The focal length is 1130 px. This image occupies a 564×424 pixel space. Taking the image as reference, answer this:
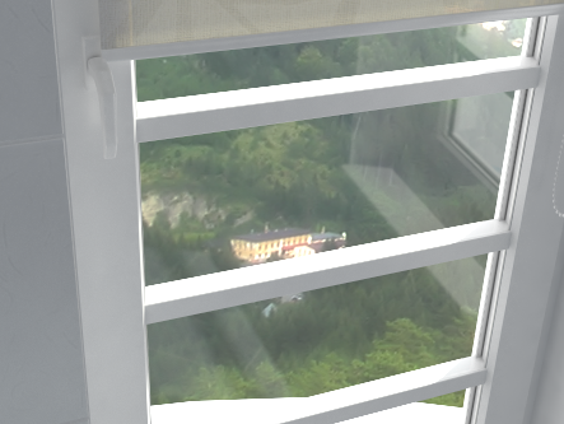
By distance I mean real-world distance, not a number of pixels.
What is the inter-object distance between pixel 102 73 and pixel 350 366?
2.04ft

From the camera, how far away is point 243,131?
1.34 m

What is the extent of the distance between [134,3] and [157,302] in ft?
1.32

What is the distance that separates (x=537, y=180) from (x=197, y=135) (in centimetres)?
50

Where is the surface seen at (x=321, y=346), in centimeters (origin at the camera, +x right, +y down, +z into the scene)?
(5, 19, 156)

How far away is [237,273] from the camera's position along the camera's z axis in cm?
144

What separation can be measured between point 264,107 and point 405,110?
19 centimetres

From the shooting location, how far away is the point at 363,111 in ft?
4.53

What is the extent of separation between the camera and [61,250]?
3.56ft

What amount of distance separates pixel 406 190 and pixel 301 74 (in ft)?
0.80

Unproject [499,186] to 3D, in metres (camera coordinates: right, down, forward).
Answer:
(0.30, -0.04, 1.53)

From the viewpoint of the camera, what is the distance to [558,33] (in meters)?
1.42

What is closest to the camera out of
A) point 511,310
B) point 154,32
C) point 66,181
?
point 66,181

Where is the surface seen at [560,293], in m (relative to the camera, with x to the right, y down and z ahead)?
(0.43, 0.12, 1.69)

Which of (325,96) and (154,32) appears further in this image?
(325,96)

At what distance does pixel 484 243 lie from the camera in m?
1.57

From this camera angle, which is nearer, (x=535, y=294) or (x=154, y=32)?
(x=154, y=32)

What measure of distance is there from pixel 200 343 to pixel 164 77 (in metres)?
0.38

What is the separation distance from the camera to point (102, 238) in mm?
1323

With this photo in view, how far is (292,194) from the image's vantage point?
1411mm

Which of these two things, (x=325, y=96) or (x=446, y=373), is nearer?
(x=325, y=96)

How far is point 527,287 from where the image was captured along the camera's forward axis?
1.64 metres

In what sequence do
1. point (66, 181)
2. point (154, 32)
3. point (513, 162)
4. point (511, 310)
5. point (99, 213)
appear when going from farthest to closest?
1. point (511, 310)
2. point (513, 162)
3. point (99, 213)
4. point (154, 32)
5. point (66, 181)
